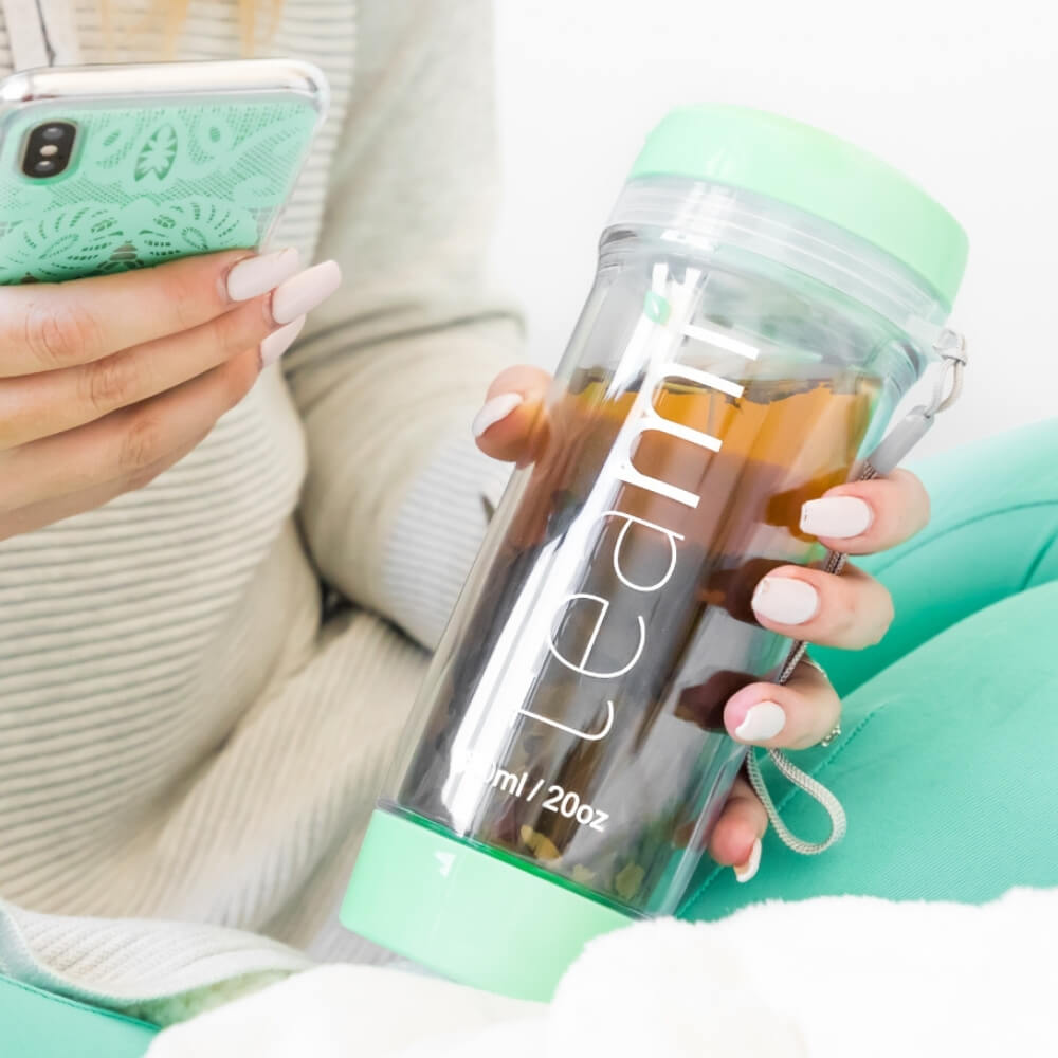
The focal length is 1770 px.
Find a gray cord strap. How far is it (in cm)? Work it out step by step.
Position in the image: (835, 565)
Endpoints: (780, 836), (945, 332)
Size in the image = sqrt((945 - 780)^2 + (836 - 332)^2) = 530 px
Actual size: about 13.6 cm
Depth = focal length * actual size / size in the image = 1770 * 13.6 / 530 = 45.4 cm
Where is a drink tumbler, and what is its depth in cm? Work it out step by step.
Position in the image: (653, 543)
Endpoints: (450, 974), (831, 137)
Size in the image = sqrt((831 - 450)^2 + (974 - 137)^2) = 920 px
Actual size: about 22.2 cm
Depth = focal length * actual size / size in the image = 1770 * 22.2 / 920 = 42.7 cm
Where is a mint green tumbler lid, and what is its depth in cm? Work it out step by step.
Position in the image: (810, 183)
Endpoints: (664, 120), (966, 250)
Size in the image = sqrt((966 - 664)^2 + (250 - 120)^2) = 329 px
Actual size: about 7.7 cm
Depth = focal length * actual size / size in the image = 1770 * 7.7 / 329 = 41.4 cm
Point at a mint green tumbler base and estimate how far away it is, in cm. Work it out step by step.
Position in the image: (468, 910)
Endpoints: (356, 870), (580, 950)
Size in the image = sqrt((580 - 356)^2 + (950 - 870)^2) = 238 px
Actual size: about 5.7 cm
Depth = focal length * actual size / size in the image = 1770 * 5.7 / 238 = 42.4 cm
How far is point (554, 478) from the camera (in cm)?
44.5
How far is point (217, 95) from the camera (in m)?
0.414
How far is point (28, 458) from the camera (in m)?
0.458
